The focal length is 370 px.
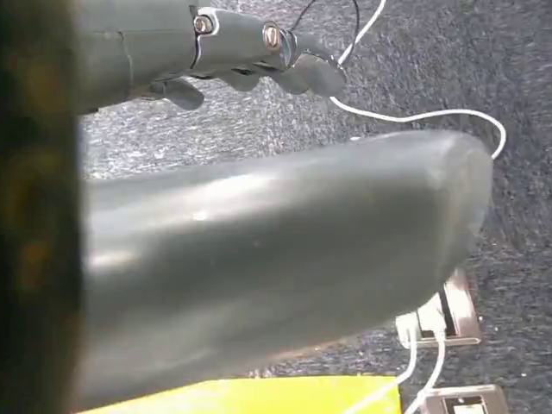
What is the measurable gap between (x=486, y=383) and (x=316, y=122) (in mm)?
460

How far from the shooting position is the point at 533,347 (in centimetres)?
49.4

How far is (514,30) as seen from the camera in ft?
2.12

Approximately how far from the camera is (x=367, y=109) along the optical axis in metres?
0.65

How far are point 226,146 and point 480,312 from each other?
481 mm

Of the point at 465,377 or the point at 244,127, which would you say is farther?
the point at 244,127

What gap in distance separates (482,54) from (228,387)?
67.8 centimetres

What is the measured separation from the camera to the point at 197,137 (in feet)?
2.30

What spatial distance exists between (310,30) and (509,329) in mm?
599

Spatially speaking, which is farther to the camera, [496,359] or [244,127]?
[244,127]

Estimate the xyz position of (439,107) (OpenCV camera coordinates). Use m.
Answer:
(0.265, -0.163, 0.620)

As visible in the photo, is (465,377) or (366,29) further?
(366,29)

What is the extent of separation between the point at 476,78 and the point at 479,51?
0.178 feet

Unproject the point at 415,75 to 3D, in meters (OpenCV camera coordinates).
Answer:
(0.237, -0.225, 0.648)

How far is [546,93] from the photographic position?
59.8 centimetres

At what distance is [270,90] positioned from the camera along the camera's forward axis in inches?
27.56

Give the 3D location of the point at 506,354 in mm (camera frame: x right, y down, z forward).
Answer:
(299, 192, 496)

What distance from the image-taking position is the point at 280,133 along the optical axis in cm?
67.0

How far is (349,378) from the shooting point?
0.52 m

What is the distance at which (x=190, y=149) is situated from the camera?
69.4 centimetres

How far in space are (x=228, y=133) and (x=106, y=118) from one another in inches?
10.71
